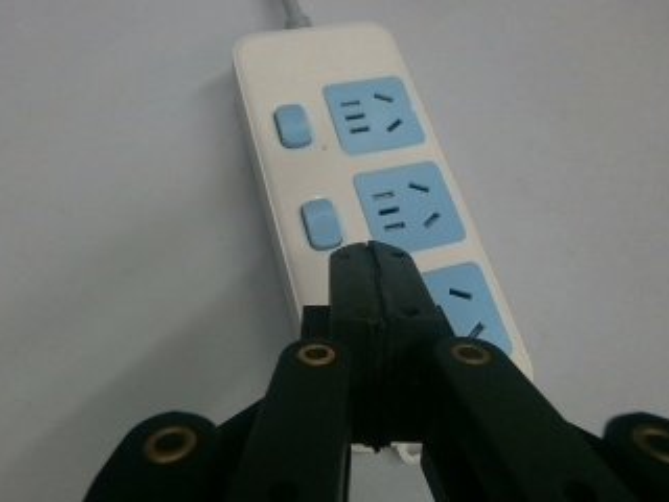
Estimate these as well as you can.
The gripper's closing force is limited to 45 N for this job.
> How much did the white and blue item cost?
The photo doesn't show its price, so I can't tell.
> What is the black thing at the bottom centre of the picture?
The robot's gripper
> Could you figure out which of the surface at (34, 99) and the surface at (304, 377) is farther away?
The surface at (34, 99).
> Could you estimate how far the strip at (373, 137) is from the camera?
17.8 centimetres.
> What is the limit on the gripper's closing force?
45 N
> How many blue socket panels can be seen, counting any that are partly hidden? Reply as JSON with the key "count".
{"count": 3}
